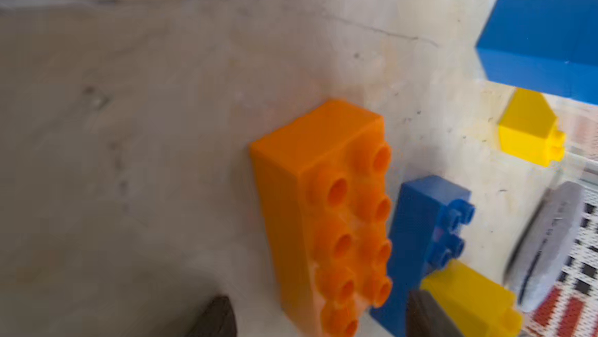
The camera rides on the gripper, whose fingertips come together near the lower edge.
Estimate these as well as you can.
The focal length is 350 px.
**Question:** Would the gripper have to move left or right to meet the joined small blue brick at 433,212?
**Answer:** Right

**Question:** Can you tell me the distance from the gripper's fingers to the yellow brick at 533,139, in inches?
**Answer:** 7in

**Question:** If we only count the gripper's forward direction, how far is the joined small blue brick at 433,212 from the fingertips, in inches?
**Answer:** 2in

